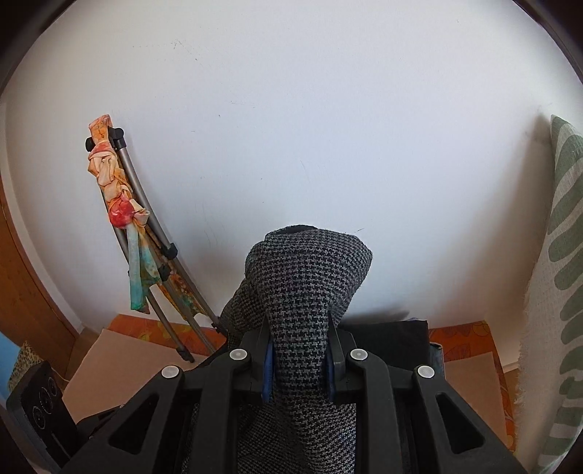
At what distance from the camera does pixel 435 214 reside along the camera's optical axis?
0.811ft

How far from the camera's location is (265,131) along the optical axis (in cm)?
23.7

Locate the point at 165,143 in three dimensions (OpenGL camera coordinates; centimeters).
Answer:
(-19.1, 16.2, -26.5)

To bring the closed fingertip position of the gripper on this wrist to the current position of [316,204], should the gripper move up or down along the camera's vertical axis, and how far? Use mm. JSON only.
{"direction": "up", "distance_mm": 97}

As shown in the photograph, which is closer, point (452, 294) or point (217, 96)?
point (217, 96)

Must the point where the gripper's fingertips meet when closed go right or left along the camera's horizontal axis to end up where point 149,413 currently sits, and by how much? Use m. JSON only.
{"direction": "left", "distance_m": 0.050}

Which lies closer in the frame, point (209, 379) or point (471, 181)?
point (209, 379)

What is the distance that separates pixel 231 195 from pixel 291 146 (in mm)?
107

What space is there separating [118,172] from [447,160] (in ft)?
1.342

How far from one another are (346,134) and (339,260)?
0.591 feet

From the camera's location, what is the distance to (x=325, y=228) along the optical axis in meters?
0.294

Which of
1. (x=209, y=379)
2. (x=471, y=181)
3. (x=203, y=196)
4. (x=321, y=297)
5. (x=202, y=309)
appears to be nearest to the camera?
(x=209, y=379)

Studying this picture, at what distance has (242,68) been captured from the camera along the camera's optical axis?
0.630 feet

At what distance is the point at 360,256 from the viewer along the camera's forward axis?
4.62 inches

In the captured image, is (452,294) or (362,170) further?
(452,294)

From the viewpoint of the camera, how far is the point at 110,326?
616 mm

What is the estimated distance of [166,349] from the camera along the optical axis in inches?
18.64

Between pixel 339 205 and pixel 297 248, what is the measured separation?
181mm

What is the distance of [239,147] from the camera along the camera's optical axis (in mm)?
255

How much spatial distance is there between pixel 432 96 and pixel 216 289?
1.534 feet

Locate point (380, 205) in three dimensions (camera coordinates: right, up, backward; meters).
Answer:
(0.108, 0.059, -0.260)

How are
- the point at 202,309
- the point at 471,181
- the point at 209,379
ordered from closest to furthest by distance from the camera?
the point at 209,379 → the point at 471,181 → the point at 202,309

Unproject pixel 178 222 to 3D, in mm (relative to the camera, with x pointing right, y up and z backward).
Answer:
(-196, 51, -346)

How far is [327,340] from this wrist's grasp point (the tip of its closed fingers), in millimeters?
41

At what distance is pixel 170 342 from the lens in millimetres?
497

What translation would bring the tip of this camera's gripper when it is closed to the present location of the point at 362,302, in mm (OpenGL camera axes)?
(112, -45, -222)

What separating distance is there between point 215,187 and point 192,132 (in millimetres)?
88
